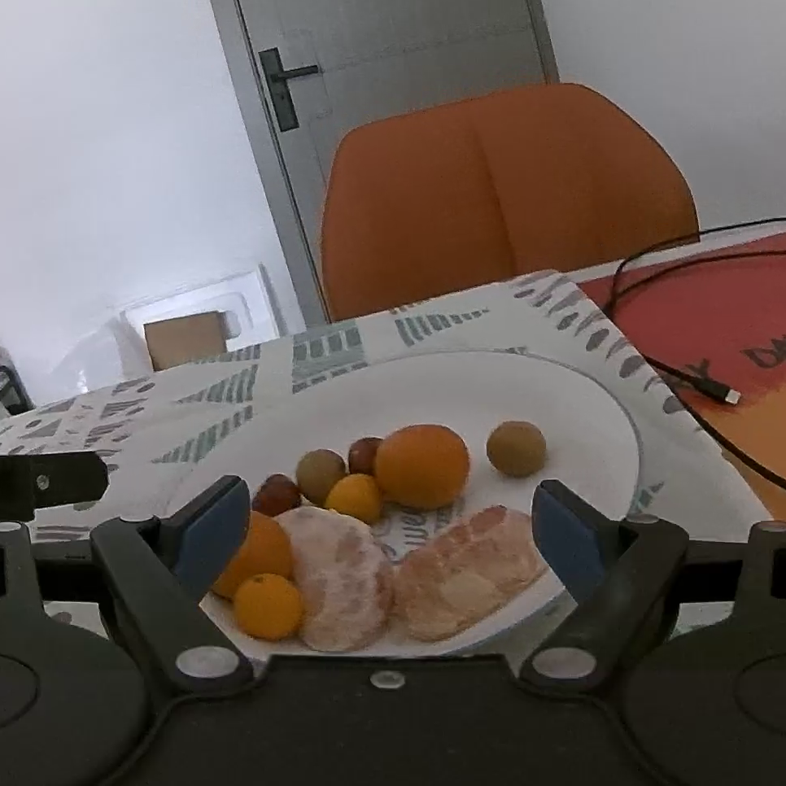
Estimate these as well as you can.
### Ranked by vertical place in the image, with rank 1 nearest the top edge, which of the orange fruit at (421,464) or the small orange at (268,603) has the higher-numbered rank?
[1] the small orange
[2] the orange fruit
1

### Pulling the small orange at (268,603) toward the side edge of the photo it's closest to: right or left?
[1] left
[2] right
1

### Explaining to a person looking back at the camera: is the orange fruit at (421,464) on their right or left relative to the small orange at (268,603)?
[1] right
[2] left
2

